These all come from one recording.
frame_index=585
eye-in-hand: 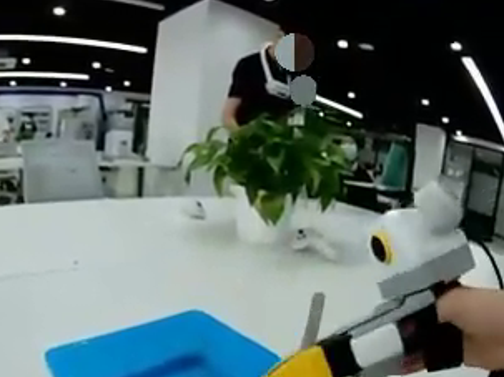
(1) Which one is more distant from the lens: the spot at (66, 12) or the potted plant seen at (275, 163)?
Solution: The spot at (66, 12).
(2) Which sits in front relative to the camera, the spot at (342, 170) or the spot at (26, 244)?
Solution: The spot at (26, 244).
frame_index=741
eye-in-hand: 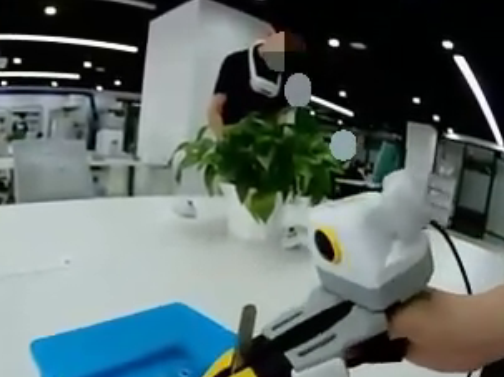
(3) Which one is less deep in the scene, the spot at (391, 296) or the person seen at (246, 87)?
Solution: The spot at (391, 296).
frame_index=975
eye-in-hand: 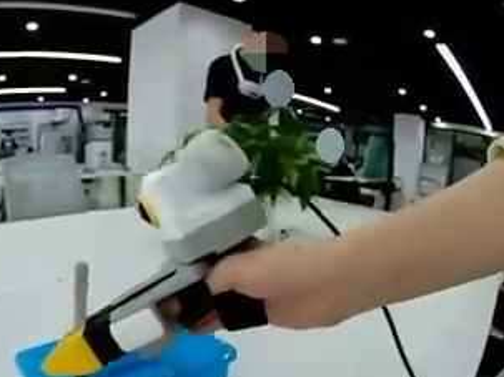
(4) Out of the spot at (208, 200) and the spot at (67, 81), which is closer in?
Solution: The spot at (208, 200).
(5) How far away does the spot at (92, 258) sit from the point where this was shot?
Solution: 651mm.
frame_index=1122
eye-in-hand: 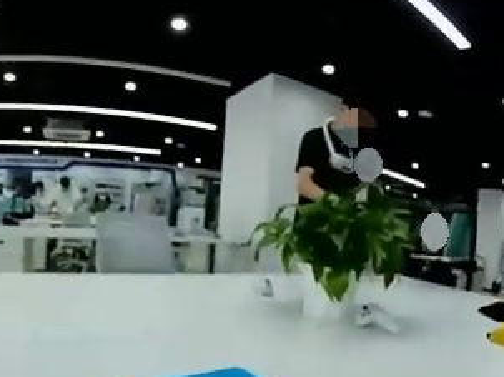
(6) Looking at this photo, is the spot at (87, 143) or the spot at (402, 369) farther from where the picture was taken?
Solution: The spot at (87, 143).
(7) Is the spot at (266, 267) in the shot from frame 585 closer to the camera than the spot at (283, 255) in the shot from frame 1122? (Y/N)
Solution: Y.
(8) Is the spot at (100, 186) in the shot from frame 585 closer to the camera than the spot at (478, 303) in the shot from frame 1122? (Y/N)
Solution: N.
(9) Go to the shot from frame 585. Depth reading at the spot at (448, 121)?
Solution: 5419mm.
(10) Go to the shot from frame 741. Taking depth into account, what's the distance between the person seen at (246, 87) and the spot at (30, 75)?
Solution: 4347mm.
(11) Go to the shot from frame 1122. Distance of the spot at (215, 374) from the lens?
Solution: 337mm.
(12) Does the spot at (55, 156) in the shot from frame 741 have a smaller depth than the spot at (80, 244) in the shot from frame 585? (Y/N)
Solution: N.
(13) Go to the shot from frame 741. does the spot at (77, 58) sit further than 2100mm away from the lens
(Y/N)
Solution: Y.
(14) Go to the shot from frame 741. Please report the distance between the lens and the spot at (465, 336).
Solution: 188mm.
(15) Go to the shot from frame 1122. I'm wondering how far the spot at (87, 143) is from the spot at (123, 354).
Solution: 4959mm.
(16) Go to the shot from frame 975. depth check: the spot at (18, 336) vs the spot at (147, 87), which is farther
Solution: The spot at (147, 87).
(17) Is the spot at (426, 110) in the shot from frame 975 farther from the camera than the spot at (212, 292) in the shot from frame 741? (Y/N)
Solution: Y.
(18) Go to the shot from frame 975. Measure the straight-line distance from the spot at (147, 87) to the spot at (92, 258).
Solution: 3047mm.
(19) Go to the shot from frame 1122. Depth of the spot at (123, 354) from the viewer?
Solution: 460mm.
